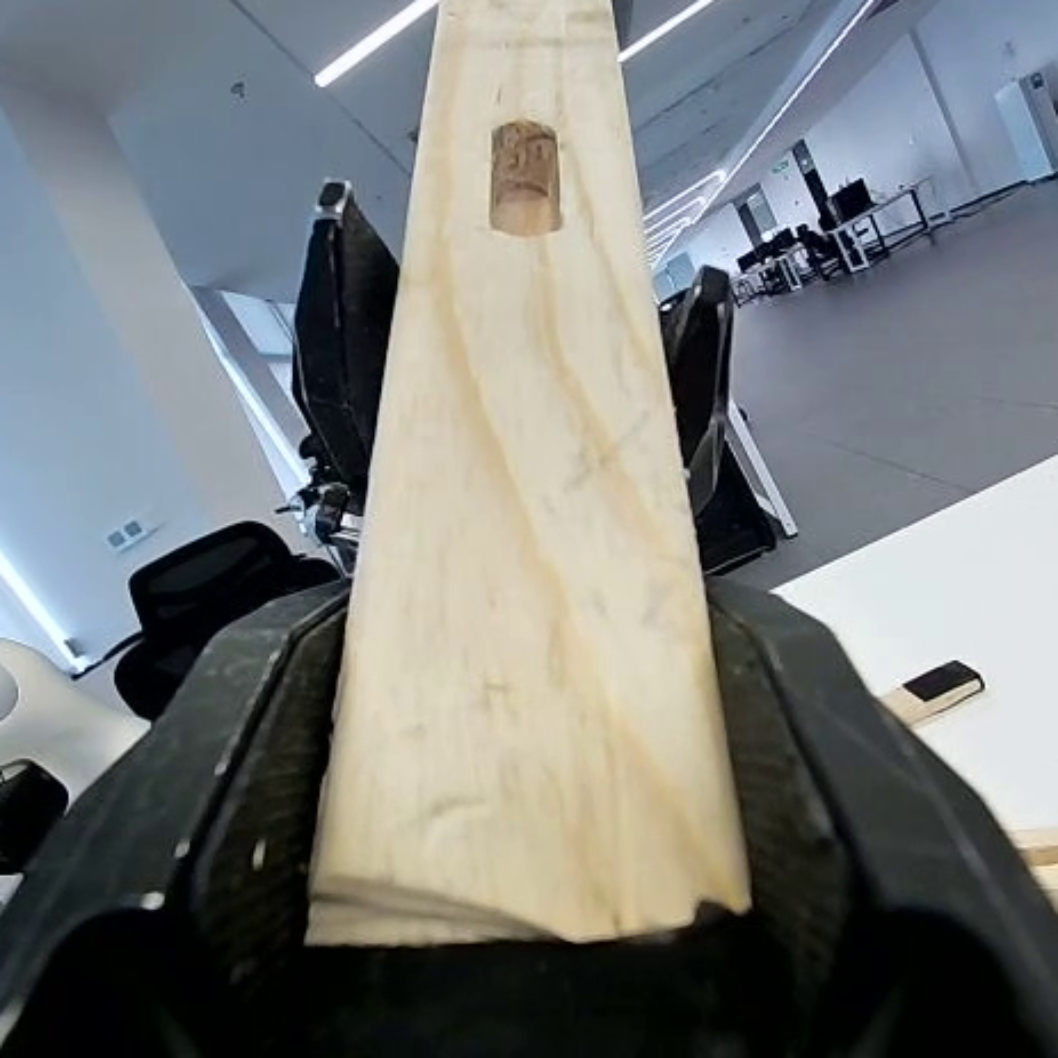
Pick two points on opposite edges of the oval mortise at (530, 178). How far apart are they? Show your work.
True span ≈ 1.0 cm
Edge pixels: (492, 178), (558, 178)
Span in the image = 558 - 492 = 66 px
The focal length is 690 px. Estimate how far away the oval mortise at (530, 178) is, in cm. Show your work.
Distance = focal length · true span / span in the image = 690 · 1.0 / 66 = 10.5 cm
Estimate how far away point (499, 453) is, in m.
0.087
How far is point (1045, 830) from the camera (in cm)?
28.6
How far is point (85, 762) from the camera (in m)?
0.273
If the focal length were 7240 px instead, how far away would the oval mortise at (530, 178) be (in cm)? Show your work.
Distance = focal length · true span / span in the image = 7240 · 1.0 / 66 = 109.7 cm
